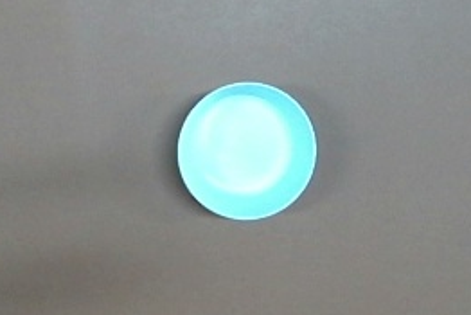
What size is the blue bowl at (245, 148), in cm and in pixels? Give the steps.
Real size ≈ 12.2 cm
Edge pixels: (178, 151), (315, 151)
Size in the image = 315 - 178 = 137 px
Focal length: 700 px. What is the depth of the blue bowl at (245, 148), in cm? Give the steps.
Depth = focal length · real size / size in the image = 700 · 12.2 / 137 = 62.3 cm
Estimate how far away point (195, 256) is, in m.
0.66
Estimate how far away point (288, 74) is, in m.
0.63
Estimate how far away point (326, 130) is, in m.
0.64
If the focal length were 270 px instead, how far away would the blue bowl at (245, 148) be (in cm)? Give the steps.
Depth = focal length · real size / size in the image = 270 · 12.2 / 137 = 24.0 cm
